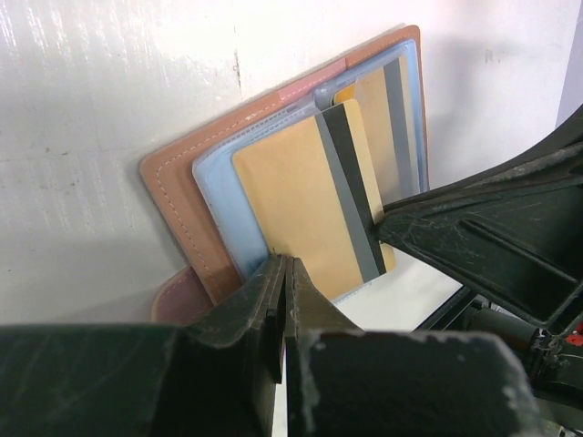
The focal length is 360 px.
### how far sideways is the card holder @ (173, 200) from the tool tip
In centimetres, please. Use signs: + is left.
3.4

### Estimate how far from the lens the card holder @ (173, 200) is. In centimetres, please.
11.4

